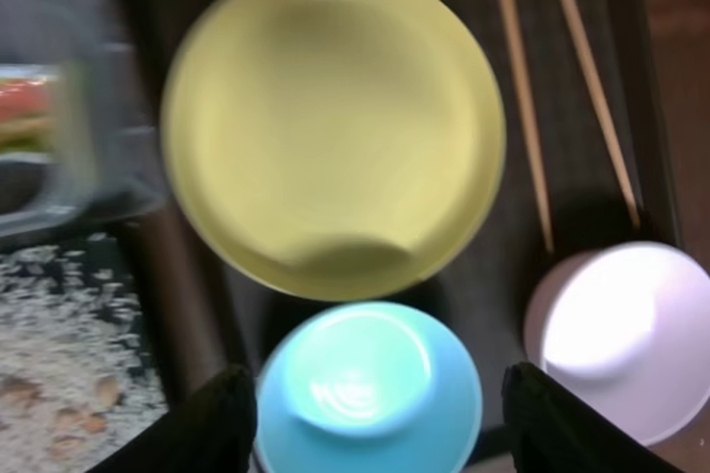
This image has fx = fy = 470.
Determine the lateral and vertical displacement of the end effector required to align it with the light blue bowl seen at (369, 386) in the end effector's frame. left by 0.3 cm, then down by 14.6 cm
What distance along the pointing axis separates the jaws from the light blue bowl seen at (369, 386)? about 14.4 cm
